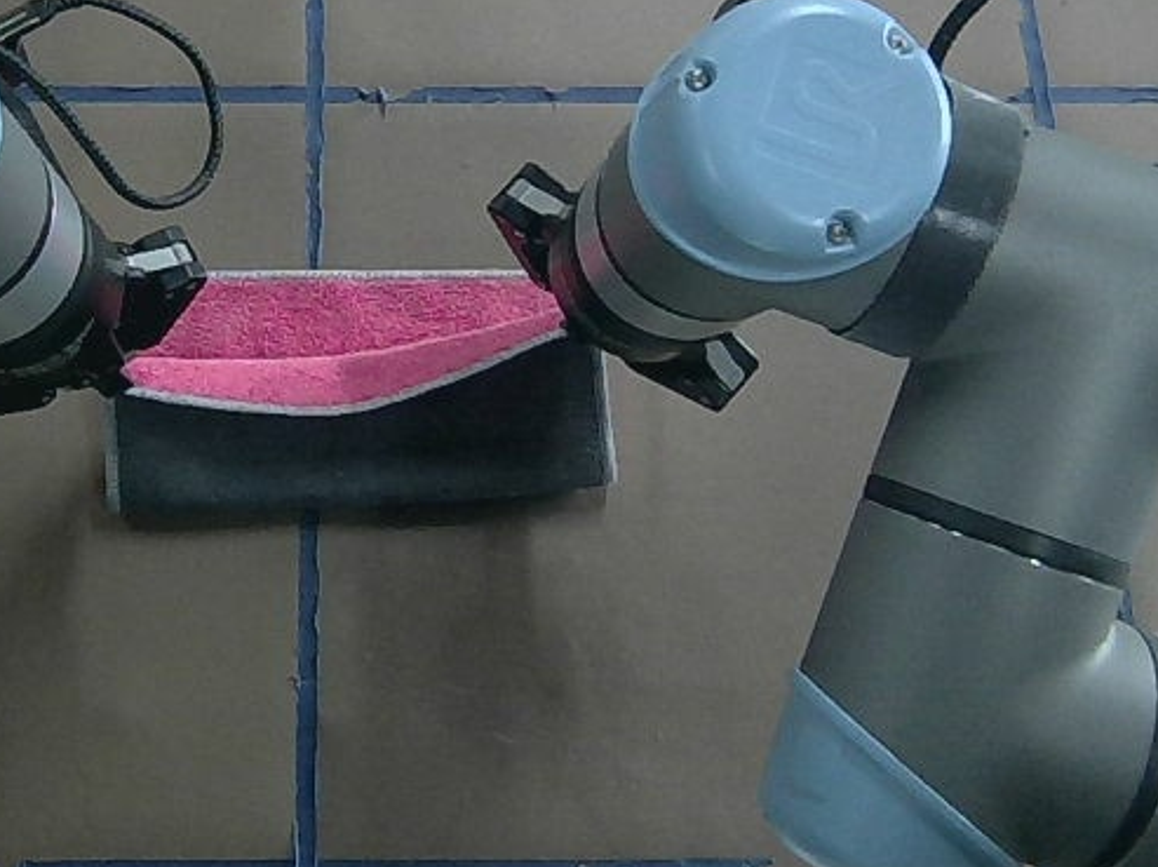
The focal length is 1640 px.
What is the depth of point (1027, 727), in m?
0.44
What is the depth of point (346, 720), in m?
0.78
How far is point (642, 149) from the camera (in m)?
0.47
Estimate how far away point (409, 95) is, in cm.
89.6
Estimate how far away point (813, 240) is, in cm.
42.5
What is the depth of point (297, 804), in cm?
76.6
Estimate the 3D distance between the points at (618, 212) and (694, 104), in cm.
8.4
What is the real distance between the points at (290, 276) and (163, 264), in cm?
18.4
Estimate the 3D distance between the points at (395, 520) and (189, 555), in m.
0.10
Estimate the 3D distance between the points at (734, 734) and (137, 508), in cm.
30.8
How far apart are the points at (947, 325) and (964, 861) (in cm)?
14.5
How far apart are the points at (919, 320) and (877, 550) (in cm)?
6.6
